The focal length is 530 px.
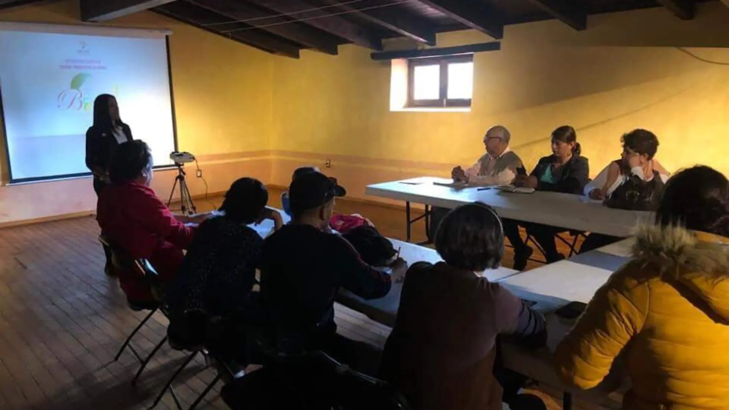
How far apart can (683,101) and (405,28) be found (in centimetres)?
273

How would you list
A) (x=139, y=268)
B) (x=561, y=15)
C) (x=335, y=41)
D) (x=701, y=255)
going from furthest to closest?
1. (x=335, y=41)
2. (x=561, y=15)
3. (x=139, y=268)
4. (x=701, y=255)

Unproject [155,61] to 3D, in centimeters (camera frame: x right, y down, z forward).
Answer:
(-267, -183, 674)

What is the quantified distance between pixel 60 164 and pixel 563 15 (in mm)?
5631

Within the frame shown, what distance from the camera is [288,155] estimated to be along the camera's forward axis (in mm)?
8109

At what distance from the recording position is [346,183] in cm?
734

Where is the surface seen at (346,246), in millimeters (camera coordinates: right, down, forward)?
(-57, 130, 1664)

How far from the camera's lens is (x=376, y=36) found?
253 inches

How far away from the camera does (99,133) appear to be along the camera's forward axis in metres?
3.93

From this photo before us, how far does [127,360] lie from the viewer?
2.84 meters

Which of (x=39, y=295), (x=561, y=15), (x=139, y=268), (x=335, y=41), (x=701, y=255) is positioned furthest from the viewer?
(x=335, y=41)

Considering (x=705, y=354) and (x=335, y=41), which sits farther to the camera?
(x=335, y=41)

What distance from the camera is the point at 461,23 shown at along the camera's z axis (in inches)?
223

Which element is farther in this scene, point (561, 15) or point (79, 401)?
point (561, 15)

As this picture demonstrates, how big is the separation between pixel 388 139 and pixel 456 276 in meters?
5.56

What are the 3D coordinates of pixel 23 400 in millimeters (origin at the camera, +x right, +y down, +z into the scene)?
(-1593, 914, 2465)

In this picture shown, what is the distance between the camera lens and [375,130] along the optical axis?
22.6 feet

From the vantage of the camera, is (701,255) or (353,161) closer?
(701,255)

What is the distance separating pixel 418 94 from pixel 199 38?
3093mm

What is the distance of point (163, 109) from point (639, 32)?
550 cm

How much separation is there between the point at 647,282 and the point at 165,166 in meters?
6.74

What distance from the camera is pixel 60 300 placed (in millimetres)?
3693

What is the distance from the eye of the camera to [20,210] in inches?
237
